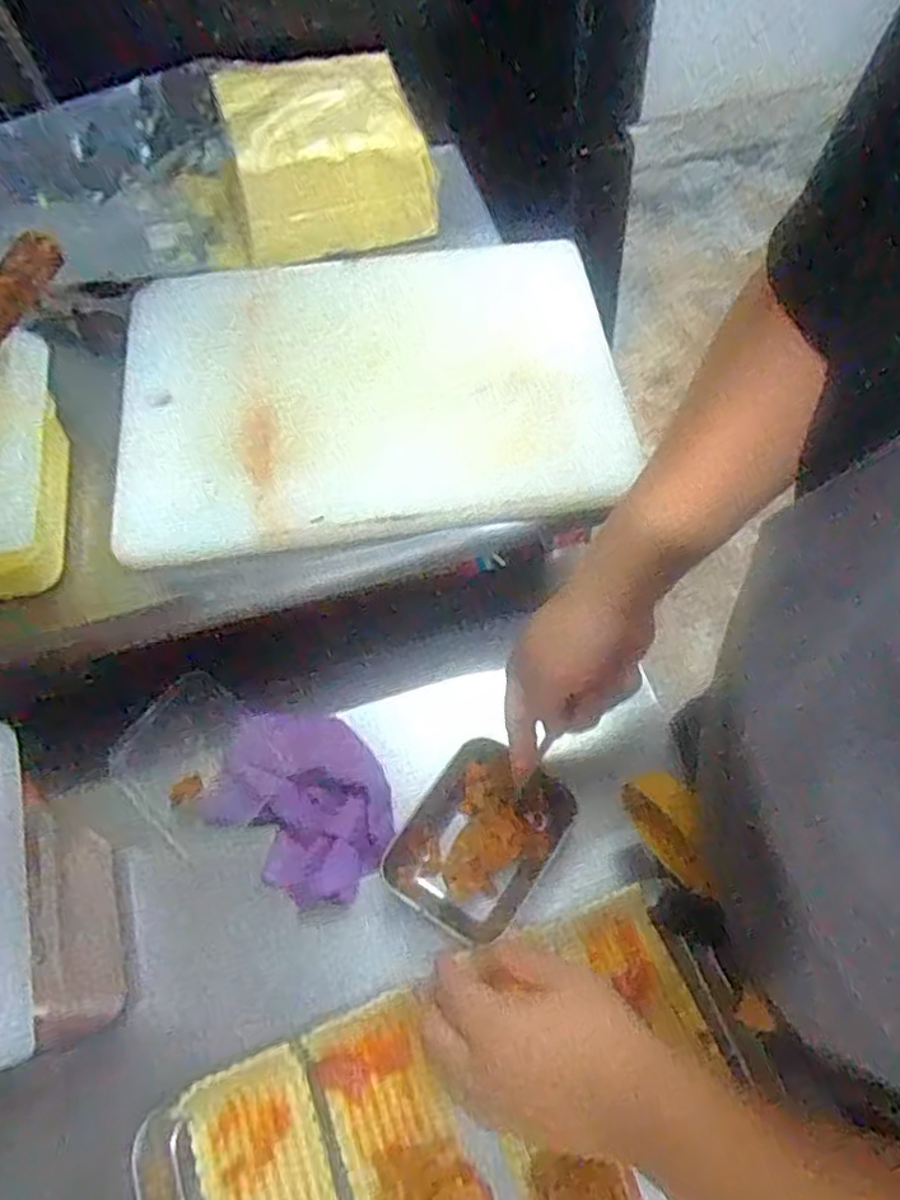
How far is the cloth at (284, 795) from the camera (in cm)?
59.0
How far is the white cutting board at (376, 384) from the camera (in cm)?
63.5
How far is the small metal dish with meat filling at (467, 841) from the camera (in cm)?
56.3
